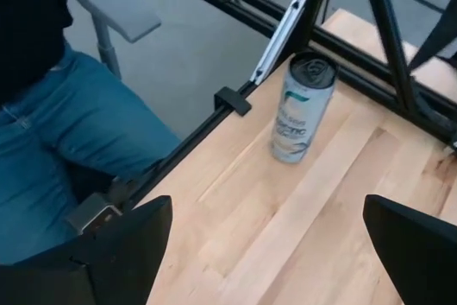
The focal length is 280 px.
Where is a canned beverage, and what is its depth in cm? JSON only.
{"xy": [309, 79], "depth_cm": 28.2}
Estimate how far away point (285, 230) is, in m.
0.365
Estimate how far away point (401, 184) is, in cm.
41.0
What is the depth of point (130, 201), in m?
0.358
